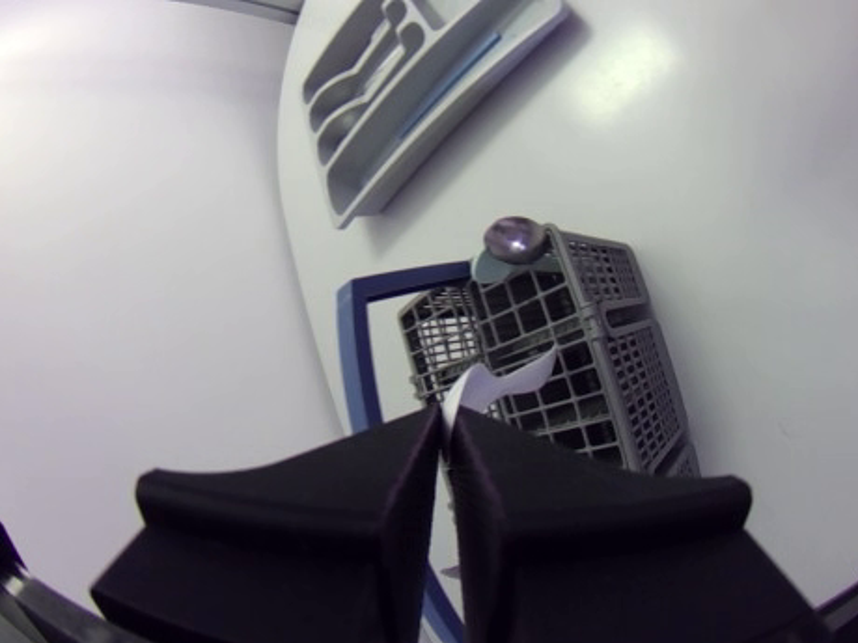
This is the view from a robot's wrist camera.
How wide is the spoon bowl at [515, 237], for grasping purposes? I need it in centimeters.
About 3.4 cm.
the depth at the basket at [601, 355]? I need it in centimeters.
About 20.1 cm.
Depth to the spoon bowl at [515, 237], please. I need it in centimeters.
About 21.8 cm.
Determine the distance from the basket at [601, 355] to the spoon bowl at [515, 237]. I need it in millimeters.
About 75 mm.
